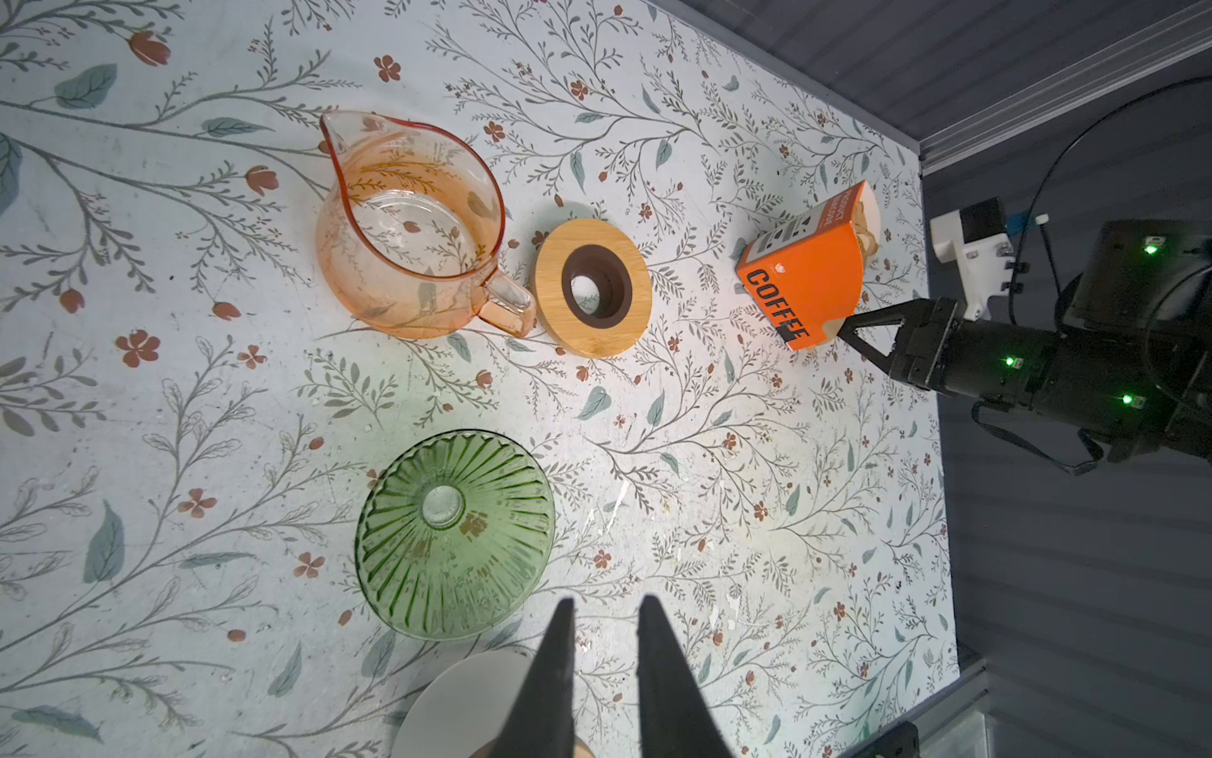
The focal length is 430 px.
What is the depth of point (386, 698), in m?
0.257
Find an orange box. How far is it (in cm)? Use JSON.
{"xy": [802, 266], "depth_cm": 38.7}
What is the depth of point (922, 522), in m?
0.567
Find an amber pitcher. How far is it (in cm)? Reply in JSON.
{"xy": [410, 227], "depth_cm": 28.4}
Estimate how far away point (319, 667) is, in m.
0.243
